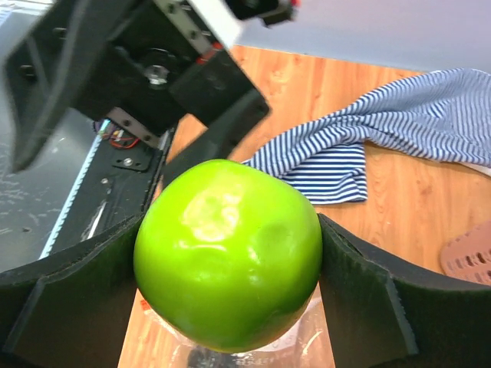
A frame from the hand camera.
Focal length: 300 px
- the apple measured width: 7.0cm
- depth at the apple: 9.8cm
